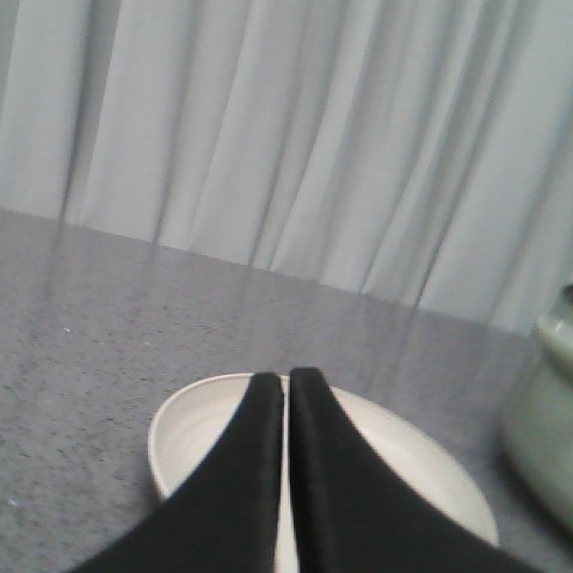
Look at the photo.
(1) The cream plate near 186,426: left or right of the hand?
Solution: left
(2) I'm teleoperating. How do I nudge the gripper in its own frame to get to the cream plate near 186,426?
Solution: left 0.055 m, then down 0.148 m, then forward 0.189 m
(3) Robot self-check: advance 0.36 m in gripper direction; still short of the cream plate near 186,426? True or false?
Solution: false
